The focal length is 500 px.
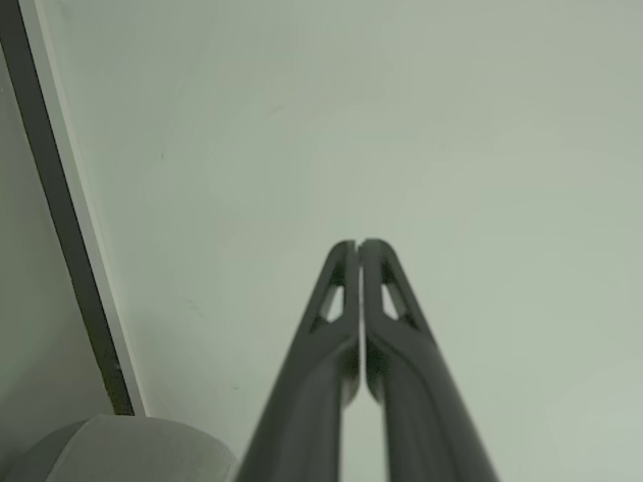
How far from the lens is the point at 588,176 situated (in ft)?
2.276

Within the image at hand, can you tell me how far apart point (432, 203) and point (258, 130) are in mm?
276

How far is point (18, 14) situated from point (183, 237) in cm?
37.7

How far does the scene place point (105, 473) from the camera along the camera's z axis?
26.50 inches

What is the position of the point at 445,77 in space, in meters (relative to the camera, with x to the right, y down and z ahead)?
(0.167, -0.218, 0.647)

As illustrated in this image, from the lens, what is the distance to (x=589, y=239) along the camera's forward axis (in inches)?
29.20

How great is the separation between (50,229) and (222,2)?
446 millimetres

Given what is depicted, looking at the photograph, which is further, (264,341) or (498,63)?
(264,341)

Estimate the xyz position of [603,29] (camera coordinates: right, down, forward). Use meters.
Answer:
(0.361, -0.271, 0.597)

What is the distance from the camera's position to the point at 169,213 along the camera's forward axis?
78.3cm

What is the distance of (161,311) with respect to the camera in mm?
880

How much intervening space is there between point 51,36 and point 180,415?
2.325ft

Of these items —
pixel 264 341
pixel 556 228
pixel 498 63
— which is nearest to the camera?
pixel 498 63

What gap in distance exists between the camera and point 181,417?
1.004 metres

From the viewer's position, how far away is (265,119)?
2.285 ft

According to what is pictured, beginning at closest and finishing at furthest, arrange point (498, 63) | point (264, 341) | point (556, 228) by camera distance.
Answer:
point (498, 63) < point (556, 228) < point (264, 341)

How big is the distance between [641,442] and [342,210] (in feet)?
2.489

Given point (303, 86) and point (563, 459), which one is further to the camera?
point (563, 459)

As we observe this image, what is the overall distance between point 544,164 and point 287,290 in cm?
44.5

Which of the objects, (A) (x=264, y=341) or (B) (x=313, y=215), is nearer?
(B) (x=313, y=215)

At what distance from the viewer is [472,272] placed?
2.585 ft

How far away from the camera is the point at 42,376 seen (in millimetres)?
789

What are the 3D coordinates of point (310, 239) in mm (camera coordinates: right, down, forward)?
(-16, -2, 785)
